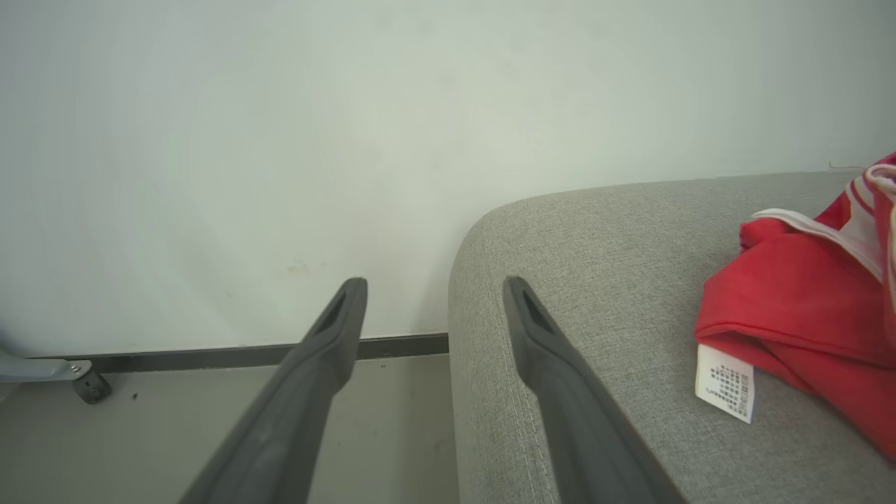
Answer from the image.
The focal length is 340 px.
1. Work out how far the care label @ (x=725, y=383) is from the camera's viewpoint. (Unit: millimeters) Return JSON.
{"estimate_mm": 155}
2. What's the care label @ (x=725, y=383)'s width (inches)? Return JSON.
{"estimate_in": 1.1}
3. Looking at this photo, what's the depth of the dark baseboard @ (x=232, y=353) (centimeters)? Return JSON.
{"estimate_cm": 64.0}
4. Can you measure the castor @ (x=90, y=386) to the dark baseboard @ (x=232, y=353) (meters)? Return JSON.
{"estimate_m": 0.262}
